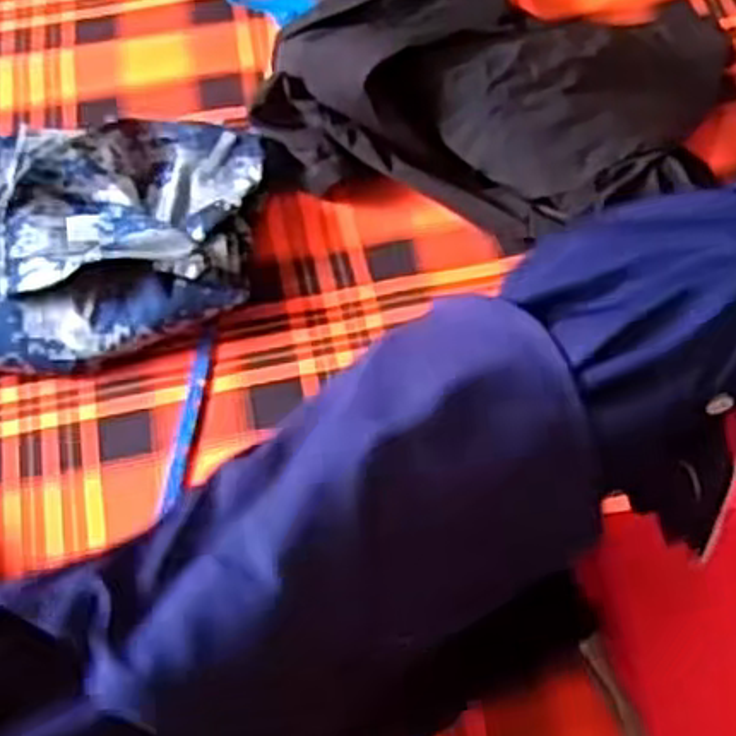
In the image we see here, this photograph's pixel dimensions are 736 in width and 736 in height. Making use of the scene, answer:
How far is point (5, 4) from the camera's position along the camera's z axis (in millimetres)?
1149

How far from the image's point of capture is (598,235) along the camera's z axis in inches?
17.43

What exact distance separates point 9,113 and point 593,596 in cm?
71.7

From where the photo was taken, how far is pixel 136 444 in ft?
2.926

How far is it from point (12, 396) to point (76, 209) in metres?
0.169

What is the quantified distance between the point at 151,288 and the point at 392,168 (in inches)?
8.75

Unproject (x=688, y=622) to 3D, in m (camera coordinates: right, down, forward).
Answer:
(0.213, 0.169, 0.727)

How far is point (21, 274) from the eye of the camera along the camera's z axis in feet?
2.958

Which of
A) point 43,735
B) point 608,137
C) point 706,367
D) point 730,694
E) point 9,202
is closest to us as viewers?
point 43,735

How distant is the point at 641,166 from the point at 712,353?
47.0 cm

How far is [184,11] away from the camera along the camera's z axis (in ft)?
3.658

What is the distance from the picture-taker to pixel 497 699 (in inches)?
29.51

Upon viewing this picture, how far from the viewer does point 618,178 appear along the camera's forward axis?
84.4cm

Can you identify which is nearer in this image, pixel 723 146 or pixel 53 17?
pixel 723 146

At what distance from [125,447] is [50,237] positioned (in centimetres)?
18.7

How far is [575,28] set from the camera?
3.150 feet

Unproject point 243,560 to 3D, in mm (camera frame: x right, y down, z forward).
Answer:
(-43, 67, 394)

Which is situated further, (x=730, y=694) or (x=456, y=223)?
(x=456, y=223)

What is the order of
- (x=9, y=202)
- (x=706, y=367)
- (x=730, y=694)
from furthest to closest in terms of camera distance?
(x=9, y=202) > (x=730, y=694) > (x=706, y=367)

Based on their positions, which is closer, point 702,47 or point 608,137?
point 608,137

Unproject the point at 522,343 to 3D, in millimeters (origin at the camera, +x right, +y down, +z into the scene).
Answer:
(60, -10, 423)

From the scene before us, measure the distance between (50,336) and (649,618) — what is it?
50.9cm

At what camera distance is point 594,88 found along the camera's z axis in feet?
2.941
